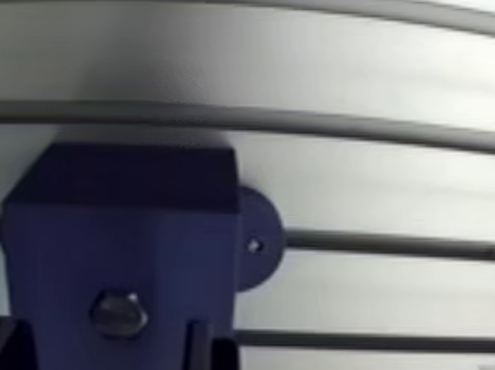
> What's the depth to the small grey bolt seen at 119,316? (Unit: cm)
20.9 centimeters.
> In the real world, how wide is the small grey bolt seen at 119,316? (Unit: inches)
0.7 inches.
